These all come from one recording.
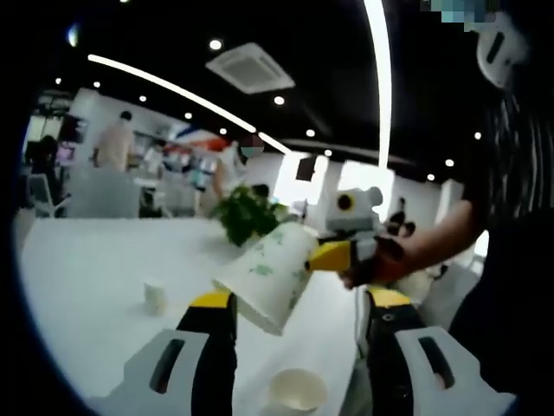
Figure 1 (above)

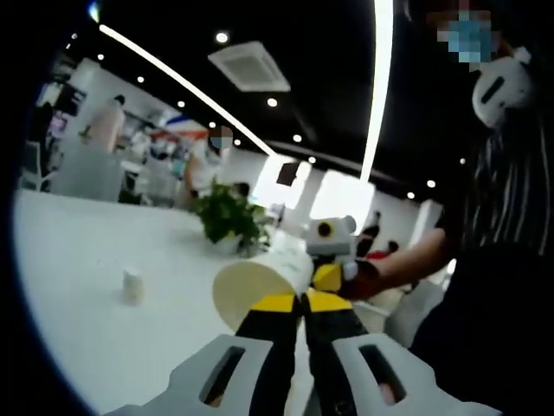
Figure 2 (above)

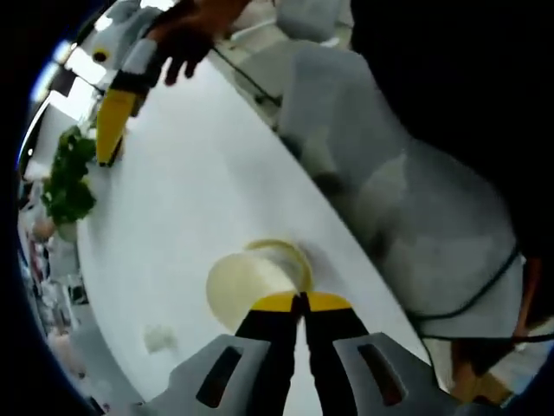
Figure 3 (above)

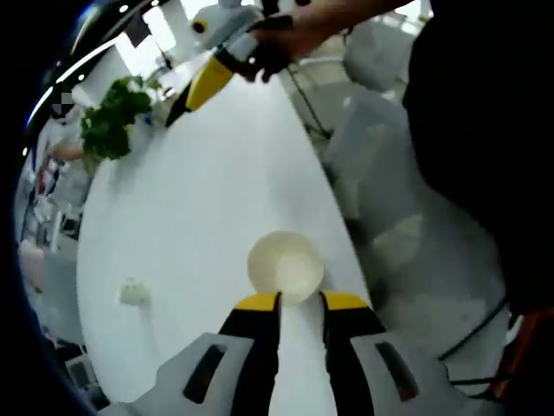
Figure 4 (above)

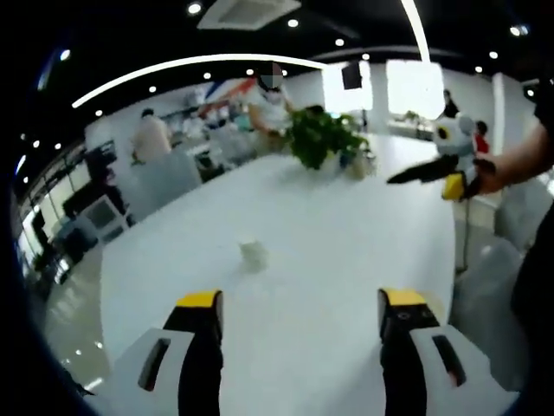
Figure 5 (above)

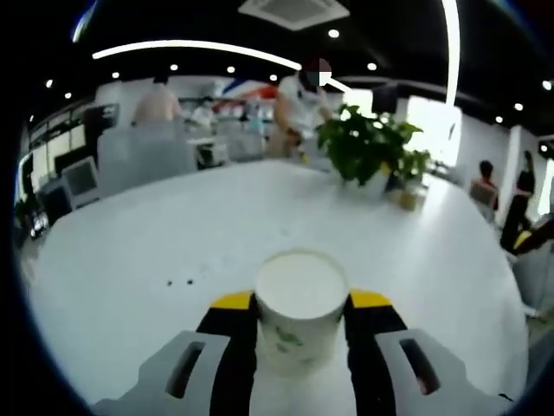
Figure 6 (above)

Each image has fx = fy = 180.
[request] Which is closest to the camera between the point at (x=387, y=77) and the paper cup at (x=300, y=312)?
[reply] the paper cup at (x=300, y=312)
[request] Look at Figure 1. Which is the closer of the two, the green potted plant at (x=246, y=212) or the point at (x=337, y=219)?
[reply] the point at (x=337, y=219)
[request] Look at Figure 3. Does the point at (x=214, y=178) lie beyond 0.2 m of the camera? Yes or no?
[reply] yes
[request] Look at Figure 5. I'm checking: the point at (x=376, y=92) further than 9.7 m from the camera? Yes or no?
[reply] no
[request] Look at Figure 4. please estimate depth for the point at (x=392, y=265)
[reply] approx. 0.22 m
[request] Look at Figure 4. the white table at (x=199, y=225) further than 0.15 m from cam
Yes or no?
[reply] yes
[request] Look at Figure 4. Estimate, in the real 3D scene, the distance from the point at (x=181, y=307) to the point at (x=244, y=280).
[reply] approx. 0.15 m
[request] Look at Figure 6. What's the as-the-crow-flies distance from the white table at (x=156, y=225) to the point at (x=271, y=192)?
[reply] approx. 0.35 m
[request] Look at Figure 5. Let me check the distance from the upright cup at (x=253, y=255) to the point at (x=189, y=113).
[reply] approx. 5.07 m
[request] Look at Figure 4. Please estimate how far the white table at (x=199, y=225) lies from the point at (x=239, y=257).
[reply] approx. 0.11 m
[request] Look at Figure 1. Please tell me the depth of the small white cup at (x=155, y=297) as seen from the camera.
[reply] approx. 0.28 m
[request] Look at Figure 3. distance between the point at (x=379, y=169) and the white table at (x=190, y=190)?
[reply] approx. 0.31 m
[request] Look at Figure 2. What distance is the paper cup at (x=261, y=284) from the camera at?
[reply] approx. 0.10 m
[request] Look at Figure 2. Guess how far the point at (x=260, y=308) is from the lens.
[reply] approx. 0.09 m
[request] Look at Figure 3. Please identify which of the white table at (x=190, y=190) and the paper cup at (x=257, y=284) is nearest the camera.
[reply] the paper cup
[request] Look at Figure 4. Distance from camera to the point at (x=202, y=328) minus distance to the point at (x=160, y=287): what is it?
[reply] approx. -0.04 m
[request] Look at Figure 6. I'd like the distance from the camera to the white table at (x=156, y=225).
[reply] approx. 0.33 m
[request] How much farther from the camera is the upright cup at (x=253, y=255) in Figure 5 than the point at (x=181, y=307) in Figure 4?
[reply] 0.13 m
